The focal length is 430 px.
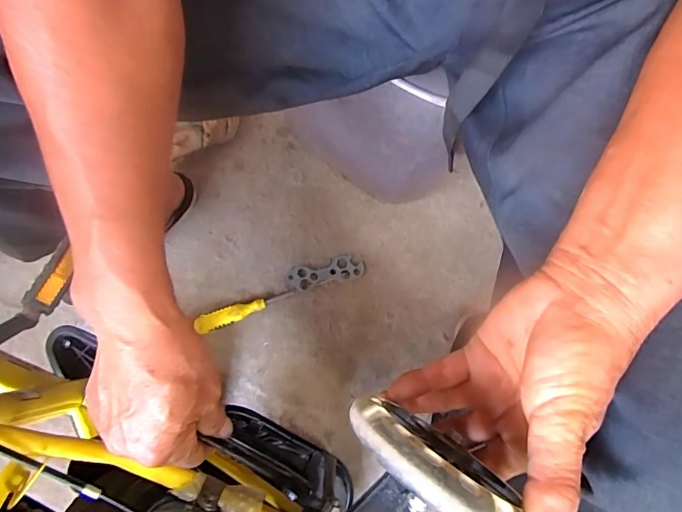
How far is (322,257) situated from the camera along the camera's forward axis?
70.0 cm

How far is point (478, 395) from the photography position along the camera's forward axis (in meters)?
0.26

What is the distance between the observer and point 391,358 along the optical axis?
0.67 meters

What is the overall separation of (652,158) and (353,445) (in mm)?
552

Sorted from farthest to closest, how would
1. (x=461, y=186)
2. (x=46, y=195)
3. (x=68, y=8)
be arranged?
1. (x=461, y=186)
2. (x=46, y=195)
3. (x=68, y=8)

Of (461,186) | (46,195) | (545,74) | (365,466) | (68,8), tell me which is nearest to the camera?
(68,8)

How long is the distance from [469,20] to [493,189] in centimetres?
11.6

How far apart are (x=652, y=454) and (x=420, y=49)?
30.2 centimetres

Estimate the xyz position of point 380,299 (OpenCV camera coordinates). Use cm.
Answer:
(6.3, 6.9, 68.7)

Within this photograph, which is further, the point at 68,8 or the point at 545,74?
the point at 545,74

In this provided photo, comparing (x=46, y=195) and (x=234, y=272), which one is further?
(x=234, y=272)

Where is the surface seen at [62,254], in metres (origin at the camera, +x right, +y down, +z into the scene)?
(-0.221, -0.001, 0.343)

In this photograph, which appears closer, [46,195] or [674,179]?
[674,179]

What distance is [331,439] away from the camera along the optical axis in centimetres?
63.7

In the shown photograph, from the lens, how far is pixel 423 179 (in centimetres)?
57.9

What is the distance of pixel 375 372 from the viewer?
66.0 centimetres

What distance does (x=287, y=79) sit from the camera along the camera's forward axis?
0.34m

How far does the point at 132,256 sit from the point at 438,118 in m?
0.31

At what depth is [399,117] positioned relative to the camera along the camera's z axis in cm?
45.3

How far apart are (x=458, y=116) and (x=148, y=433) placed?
32.5cm

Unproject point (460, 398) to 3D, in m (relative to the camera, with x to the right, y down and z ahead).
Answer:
(0.074, 0.088, 0.266)

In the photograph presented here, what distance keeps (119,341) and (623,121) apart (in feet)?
0.98

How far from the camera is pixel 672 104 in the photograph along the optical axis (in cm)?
21.1
